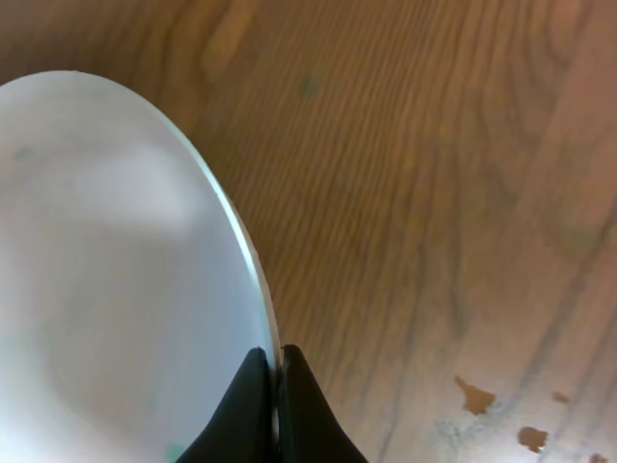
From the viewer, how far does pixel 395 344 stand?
8.60 inches

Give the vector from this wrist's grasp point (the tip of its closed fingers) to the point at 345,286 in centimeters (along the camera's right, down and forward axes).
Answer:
(2.8, -0.6, 12.9)

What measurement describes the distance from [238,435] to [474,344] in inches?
7.20

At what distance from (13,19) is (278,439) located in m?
0.32

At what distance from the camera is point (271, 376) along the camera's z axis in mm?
80

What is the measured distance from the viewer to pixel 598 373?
0.22 metres

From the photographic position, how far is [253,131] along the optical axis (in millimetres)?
239

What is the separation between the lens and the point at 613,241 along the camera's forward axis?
230mm

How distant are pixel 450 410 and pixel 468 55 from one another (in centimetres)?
19.4

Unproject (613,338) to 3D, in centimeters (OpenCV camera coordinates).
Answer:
(15.0, 5.3, 22.1)

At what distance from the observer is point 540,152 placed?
0.24 m

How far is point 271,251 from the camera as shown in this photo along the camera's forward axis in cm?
22.6

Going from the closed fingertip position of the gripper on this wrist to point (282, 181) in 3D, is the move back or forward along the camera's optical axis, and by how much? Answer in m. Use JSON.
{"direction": "forward", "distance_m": 0.139}

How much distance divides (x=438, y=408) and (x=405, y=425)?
0.059ft

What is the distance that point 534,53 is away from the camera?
0.820ft

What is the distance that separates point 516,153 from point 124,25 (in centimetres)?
24.5

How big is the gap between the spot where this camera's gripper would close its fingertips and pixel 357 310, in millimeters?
131

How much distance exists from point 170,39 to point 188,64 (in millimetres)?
22

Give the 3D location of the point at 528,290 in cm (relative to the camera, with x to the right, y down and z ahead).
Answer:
(11.2, 3.0, 22.5)

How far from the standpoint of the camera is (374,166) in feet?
0.77

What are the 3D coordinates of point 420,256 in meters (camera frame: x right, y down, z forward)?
(0.059, 0.013, 0.227)

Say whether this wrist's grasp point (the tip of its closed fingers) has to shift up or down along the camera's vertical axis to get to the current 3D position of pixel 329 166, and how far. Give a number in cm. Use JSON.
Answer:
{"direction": "up", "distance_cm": 7.1}
